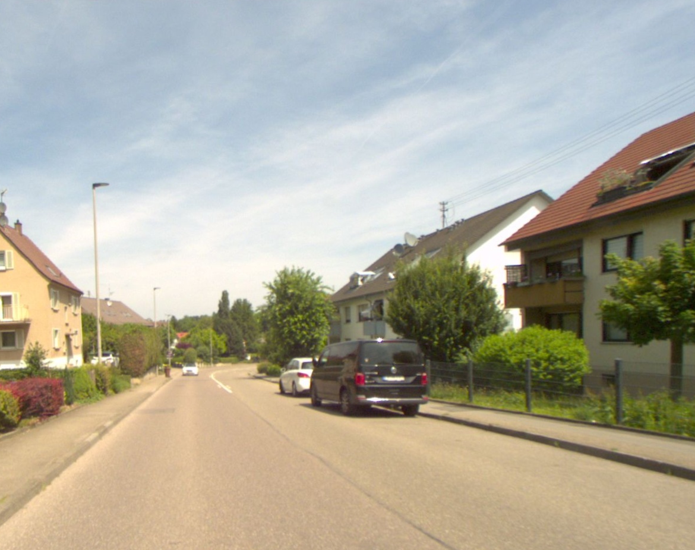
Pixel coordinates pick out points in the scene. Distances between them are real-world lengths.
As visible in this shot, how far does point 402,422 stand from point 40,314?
28.5 metres

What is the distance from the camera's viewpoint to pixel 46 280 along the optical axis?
32618 millimetres

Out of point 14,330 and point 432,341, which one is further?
point 14,330

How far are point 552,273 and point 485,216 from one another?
40.3ft

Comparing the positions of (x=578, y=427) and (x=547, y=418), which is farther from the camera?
(x=547, y=418)

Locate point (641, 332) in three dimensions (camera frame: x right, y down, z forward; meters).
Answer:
(6.27, 1.45, 14.69)

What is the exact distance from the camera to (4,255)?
3236 centimetres

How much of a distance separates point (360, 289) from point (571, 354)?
27.0 meters

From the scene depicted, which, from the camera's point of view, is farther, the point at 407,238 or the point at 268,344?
the point at 268,344

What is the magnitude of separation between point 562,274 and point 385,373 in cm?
1663

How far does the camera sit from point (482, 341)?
79.3 feet

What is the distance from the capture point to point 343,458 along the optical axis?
28.3 feet

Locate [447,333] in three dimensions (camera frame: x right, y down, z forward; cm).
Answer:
(361, 241, 2332)

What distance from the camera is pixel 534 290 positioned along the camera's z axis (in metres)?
26.8

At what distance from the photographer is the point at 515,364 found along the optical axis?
20.0m

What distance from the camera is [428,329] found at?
75.5ft

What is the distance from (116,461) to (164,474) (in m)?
1.44

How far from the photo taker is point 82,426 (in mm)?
10821

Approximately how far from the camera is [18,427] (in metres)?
9.16

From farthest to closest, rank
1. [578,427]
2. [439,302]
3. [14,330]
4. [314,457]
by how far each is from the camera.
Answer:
[14,330] → [439,302] → [578,427] → [314,457]

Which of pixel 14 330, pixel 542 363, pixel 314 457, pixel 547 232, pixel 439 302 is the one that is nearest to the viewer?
pixel 314 457

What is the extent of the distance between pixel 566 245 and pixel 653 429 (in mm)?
16994

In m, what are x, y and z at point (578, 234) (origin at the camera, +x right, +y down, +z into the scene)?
(8.38, -1.31, 25.24)
